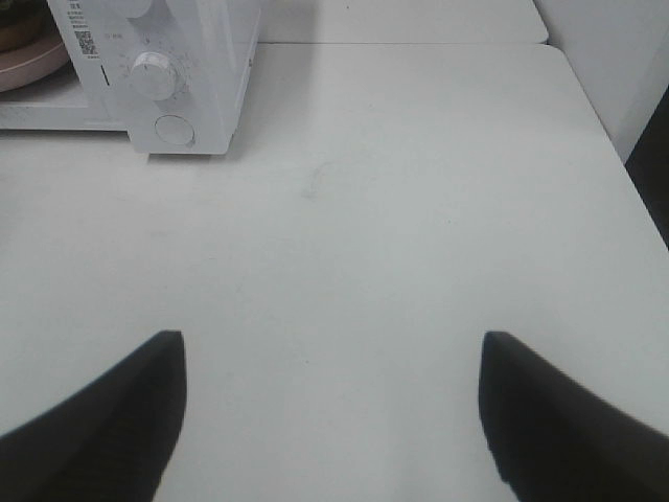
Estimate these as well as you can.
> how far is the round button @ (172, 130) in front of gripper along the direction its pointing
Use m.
~0.400 m.
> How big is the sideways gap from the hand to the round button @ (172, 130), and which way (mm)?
145 mm to the left.
